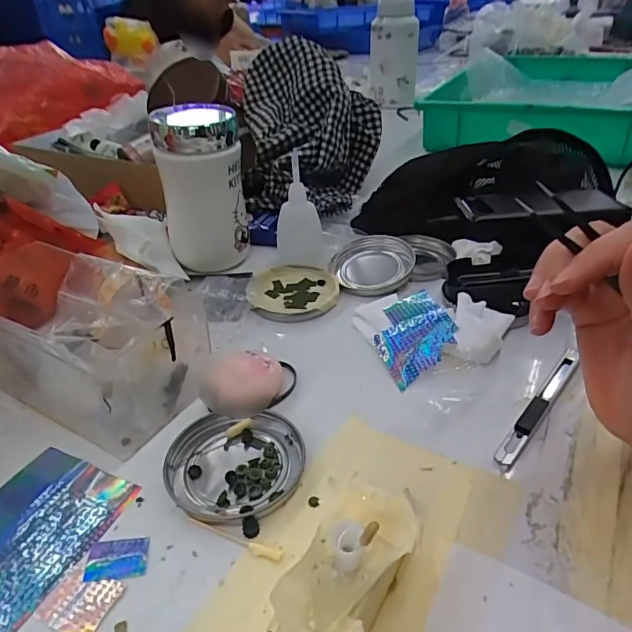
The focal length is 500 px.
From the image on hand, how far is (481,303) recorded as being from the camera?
1.244ft

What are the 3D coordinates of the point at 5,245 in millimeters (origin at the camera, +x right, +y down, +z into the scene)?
(-233, -53, 373)

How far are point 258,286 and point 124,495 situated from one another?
0.221 meters

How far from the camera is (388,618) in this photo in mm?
223

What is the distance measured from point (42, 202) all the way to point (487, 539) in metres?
0.418

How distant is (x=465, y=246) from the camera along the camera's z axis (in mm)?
475

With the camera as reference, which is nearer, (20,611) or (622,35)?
(20,611)

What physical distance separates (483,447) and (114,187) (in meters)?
0.469

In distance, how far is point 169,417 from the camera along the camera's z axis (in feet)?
1.060

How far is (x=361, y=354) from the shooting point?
1.235 ft

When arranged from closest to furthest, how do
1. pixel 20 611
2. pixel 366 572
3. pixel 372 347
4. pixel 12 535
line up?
pixel 366 572, pixel 20 611, pixel 12 535, pixel 372 347

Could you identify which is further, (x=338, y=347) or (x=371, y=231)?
(x=371, y=231)

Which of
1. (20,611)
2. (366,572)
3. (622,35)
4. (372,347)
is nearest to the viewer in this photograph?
(366,572)

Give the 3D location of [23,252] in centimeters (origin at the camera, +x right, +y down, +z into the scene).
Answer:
(-22.6, -4.9, 38.5)

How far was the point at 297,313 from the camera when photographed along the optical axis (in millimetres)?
419

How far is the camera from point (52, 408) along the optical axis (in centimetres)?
33.3

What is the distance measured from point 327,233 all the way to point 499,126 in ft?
1.239

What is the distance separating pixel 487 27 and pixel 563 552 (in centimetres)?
159.0

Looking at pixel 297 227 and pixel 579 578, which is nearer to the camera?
pixel 579 578

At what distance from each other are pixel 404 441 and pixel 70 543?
0.632 ft

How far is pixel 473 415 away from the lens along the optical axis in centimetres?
31.7

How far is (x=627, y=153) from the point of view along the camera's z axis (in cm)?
66.9

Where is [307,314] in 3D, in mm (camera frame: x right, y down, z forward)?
(-7, -1, 416)
